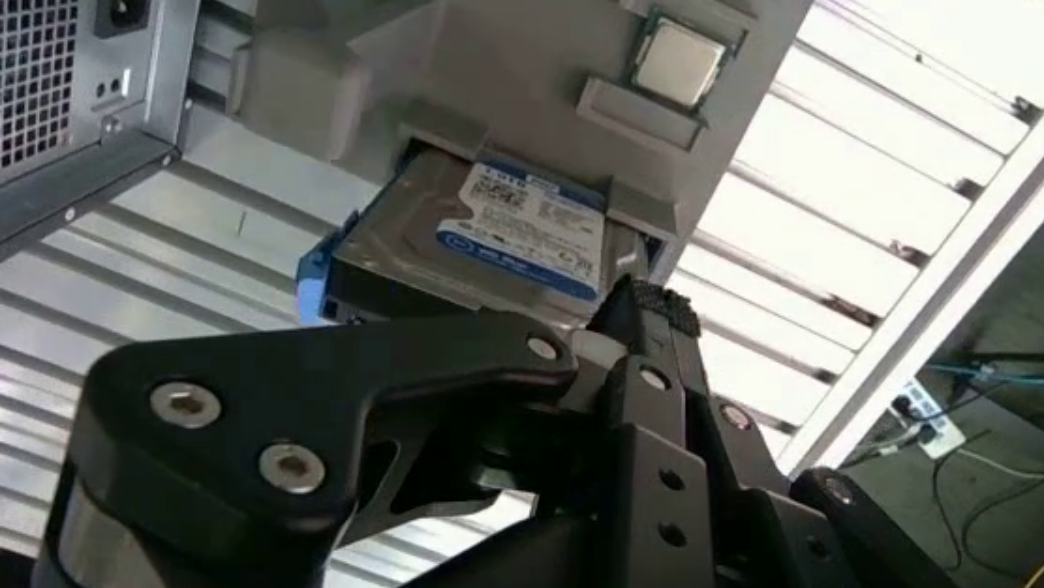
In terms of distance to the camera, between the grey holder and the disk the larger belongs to the grey holder.
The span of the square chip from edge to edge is 3.4 cm.
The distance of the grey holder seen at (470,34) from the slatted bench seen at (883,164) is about 19.8 cm.
